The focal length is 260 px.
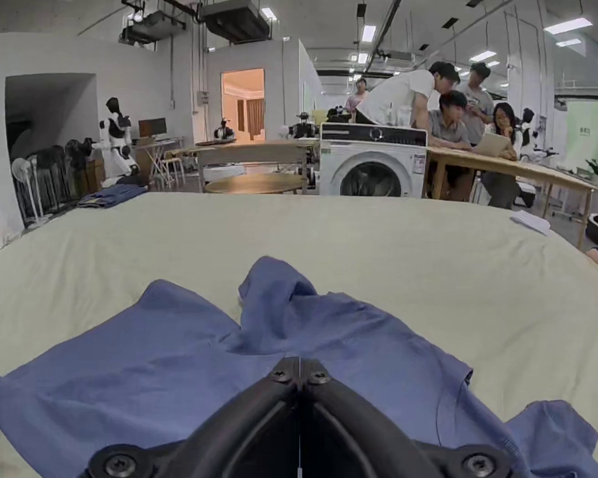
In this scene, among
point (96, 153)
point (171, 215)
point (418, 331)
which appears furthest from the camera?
point (96, 153)

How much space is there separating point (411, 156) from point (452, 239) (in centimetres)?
85.3

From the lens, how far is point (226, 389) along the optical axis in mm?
223

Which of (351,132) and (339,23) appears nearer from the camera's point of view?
(351,132)

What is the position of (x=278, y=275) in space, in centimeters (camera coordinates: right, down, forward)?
(-2.5, 4.4, 30.9)

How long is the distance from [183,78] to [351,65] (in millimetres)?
5094

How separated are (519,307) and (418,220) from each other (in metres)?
0.41

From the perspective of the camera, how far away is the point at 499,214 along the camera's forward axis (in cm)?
78.3

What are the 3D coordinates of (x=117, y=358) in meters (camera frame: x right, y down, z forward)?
(-0.221, 0.143, 0.241)

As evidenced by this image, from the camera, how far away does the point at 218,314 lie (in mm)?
318

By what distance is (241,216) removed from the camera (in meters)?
0.73

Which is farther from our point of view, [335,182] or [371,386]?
[335,182]

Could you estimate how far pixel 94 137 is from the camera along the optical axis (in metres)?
3.57

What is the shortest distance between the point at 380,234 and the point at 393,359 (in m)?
0.38

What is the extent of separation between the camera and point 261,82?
5.66 metres

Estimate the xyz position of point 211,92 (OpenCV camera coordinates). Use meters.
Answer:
(-2.200, -3.693, 5.628)

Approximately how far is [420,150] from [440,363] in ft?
4.18

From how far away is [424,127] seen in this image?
1678 millimetres

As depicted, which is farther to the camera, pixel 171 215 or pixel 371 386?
pixel 171 215

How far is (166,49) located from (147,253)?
6711mm

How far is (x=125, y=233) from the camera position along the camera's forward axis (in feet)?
1.98

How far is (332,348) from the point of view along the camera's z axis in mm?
272

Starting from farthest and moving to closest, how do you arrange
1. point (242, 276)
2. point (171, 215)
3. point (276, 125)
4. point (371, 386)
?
point (276, 125) → point (171, 215) → point (242, 276) → point (371, 386)
